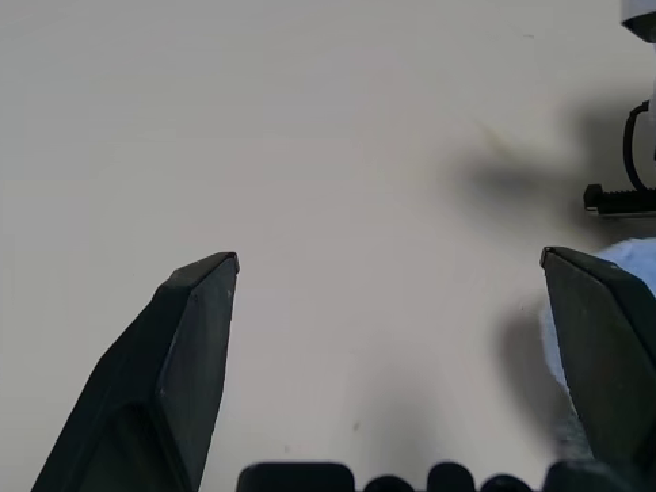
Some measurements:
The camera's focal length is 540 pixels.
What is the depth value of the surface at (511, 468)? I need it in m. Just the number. 0.194
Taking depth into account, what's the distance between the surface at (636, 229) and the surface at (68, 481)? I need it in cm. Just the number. 31.1
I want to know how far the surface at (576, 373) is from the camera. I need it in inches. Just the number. 4.0
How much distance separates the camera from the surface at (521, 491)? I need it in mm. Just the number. 62
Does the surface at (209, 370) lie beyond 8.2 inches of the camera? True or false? false
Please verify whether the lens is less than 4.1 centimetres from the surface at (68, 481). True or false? false
